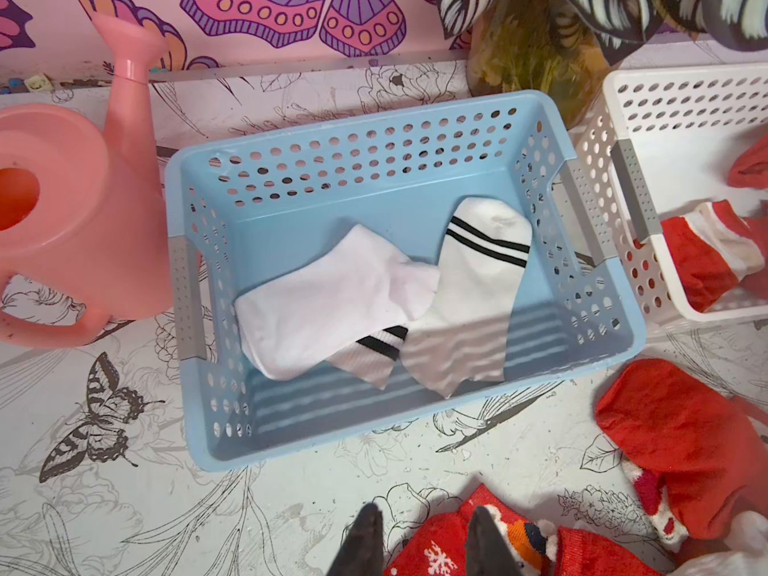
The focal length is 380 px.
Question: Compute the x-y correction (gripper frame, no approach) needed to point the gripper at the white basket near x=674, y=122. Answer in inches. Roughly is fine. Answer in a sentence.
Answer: The alignment correction needed for the white basket near x=674, y=122 in the gripper frame is 10 inches to the right and 3 inches up.

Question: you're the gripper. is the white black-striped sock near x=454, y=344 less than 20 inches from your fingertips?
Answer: Yep.

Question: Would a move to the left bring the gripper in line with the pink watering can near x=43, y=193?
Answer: Yep.

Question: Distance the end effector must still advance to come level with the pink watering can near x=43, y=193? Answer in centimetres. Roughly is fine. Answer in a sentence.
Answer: The fingertips would come level with the pink watering can near x=43, y=193 after a forward move of 16 centimetres.

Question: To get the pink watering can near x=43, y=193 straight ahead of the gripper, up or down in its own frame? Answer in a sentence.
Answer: For pointing at the pink watering can near x=43, y=193, the required vertical shift in gripper coordinates is up.

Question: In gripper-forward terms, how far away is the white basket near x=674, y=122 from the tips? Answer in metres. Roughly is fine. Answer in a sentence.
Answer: The remaining forward travel before the fingers are even with the white basket near x=674, y=122 is 0.36 metres.

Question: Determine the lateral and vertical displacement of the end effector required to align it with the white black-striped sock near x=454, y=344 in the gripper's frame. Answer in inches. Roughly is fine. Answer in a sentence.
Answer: The in-plane displacement from the gripper axis to the white black-striped sock near x=454, y=344 amounts to 1 inch to the right and 3 inches down.

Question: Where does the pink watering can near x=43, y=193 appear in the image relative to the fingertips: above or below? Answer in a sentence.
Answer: In the image, the pink watering can near x=43, y=193 is above the fingertips.

